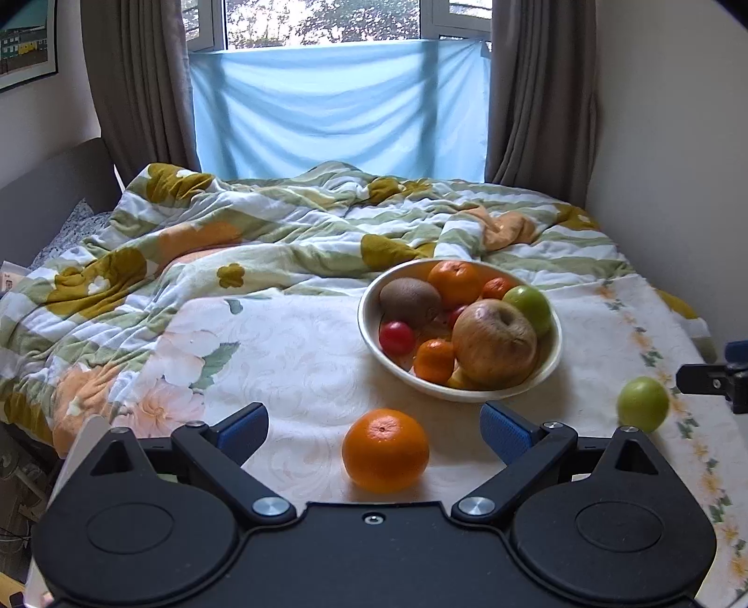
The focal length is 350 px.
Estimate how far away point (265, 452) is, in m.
0.245
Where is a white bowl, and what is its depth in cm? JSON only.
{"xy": [369, 299], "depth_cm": 33.3}
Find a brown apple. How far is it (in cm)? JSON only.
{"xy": [495, 343], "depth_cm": 24.5}
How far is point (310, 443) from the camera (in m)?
0.253
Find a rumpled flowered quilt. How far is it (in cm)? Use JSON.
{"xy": [210, 243], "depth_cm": 81.4}
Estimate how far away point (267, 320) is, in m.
0.364
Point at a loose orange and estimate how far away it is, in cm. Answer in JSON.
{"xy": [385, 450], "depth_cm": 20.4}
